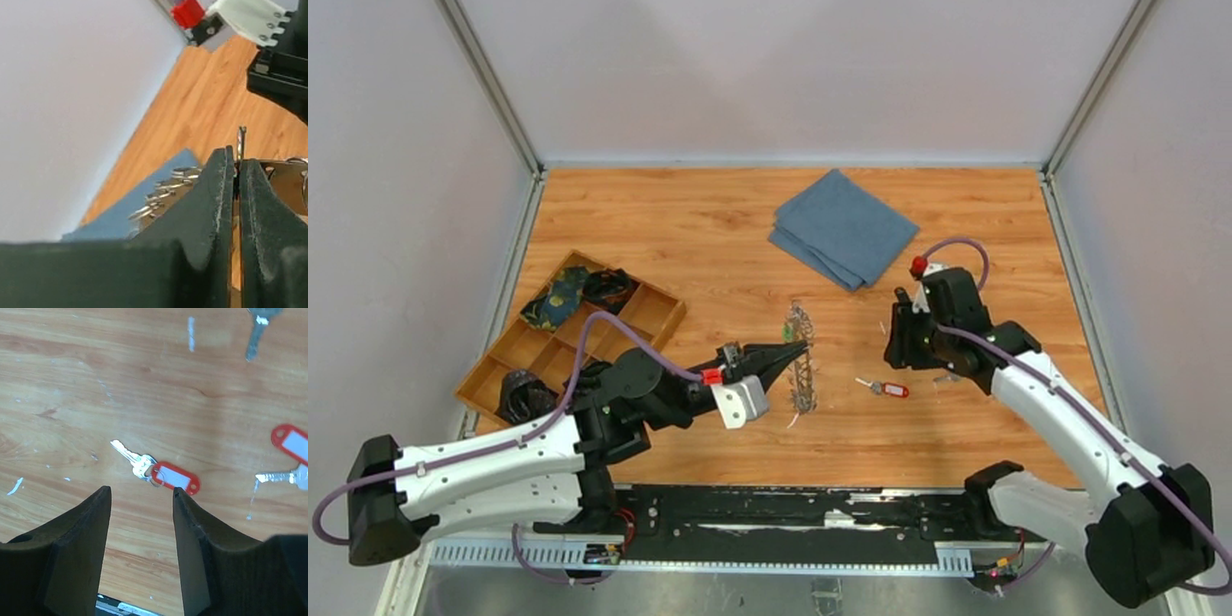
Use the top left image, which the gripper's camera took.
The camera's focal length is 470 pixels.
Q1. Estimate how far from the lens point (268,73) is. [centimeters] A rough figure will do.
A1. approx. 32 centimeters

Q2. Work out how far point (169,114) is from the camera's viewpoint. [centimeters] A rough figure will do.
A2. approx. 84 centimeters

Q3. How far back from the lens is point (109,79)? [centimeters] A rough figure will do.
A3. approx. 88 centimeters

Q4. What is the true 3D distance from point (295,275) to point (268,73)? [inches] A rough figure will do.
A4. approx. 12 inches

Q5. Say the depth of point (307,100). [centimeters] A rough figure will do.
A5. approx. 32 centimeters

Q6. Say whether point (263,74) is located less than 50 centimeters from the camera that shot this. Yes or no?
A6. yes

